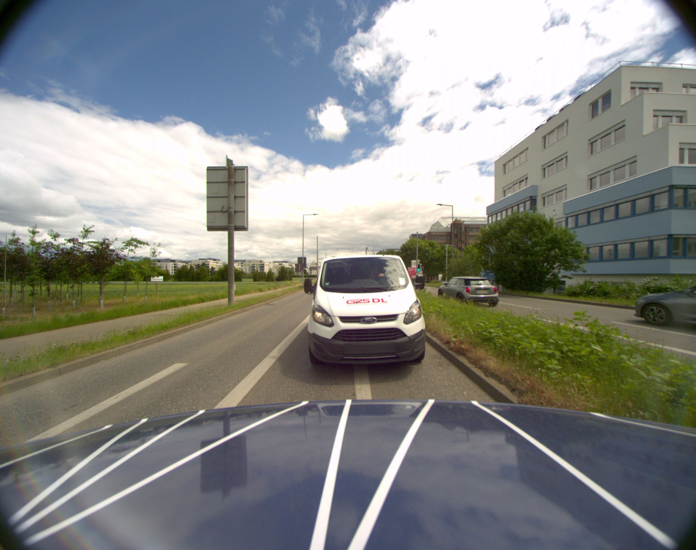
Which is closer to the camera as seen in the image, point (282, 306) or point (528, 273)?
point (282, 306)

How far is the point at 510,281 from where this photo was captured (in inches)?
711

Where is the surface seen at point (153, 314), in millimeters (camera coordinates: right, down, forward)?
(-12067, 2254, 15070)

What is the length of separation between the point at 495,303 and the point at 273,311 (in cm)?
962

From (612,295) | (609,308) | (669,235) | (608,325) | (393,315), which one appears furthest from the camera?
(669,235)

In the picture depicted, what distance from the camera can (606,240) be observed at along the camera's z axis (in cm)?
2264

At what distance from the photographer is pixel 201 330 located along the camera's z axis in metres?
7.75

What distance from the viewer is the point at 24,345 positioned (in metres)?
8.16

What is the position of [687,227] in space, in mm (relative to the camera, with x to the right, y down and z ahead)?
(25126, -3705, 18163)

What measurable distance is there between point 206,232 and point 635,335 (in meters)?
17.1

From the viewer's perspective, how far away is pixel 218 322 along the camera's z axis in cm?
885

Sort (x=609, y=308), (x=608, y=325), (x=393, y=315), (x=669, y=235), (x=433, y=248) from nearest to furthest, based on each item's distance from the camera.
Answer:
1. (x=393, y=315)
2. (x=608, y=325)
3. (x=609, y=308)
4. (x=669, y=235)
5. (x=433, y=248)

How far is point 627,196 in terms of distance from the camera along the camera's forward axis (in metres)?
20.9

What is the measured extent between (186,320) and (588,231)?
34.0 m

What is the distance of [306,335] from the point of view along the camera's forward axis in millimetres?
3925

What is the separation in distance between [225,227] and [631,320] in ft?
56.8

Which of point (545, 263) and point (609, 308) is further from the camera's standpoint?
point (545, 263)

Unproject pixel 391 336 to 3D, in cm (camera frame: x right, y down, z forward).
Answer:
(58, 81, 338)

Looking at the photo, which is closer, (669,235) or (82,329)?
(82,329)

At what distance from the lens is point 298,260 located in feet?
113

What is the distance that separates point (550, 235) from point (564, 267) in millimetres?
2274

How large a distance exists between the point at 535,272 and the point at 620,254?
13277mm

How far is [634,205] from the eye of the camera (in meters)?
20.6
